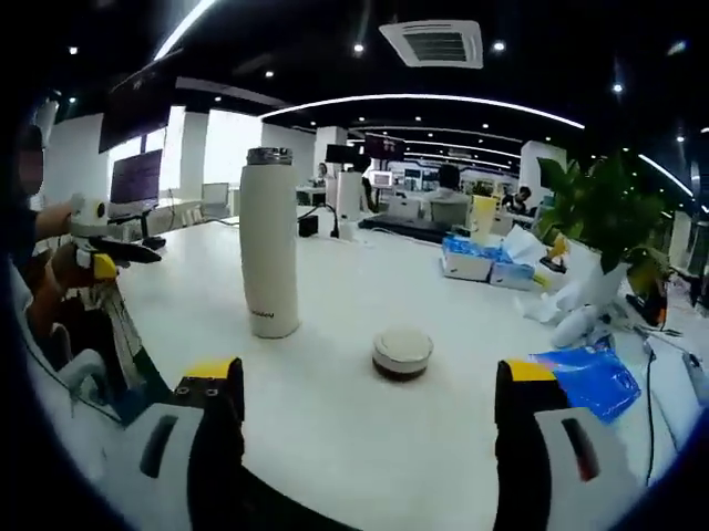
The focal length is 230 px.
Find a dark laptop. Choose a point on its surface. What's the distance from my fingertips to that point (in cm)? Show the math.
Where the fingertips would meet: at (386, 353), depth: about 12.8 cm
Dark laptop: at (427, 231), depth: about 78.3 cm
Forward = object depth - fingertip depth = 78.3 - 12.8 = 65.5 cm
Right of the fingertips: about 19.6 cm
Down from the fingertips: about -14.6 cm
Distance = sqrt(forward^2 + right^2 + down^2) = sqrt(65.5^2 + 19.6^2 + (-14.6)^2) = 69.9 cm
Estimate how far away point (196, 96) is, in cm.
287.0
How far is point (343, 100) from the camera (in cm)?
372.6
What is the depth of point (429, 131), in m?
5.158
